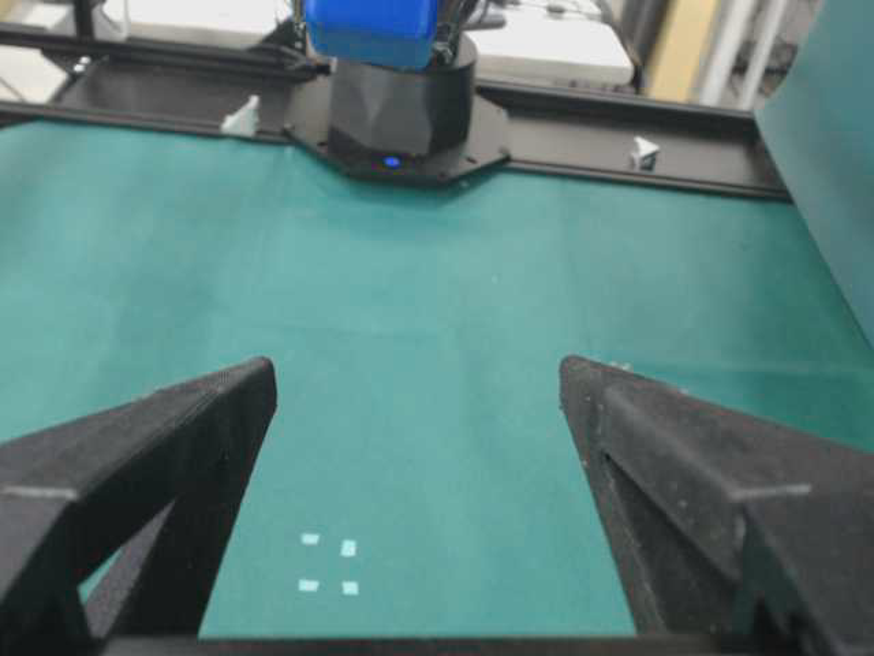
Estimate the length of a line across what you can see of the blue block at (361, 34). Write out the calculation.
Physical span ≈ 4.2 cm
Edge pixels: (310, 34), (433, 34)
Apparent span = 433 - 310 = 123 px
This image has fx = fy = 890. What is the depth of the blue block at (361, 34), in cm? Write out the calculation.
Distance from the camera = focal length · physical span / apparent span = 890 · 4.2 / 123 = 30.4 cm
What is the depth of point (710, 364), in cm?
60.9
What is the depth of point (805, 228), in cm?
74.7
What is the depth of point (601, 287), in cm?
65.2
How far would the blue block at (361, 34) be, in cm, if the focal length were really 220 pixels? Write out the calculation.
Distance from the camera = focal length · physical span / apparent span = 220 · 4.2 / 123 = 7.5 cm
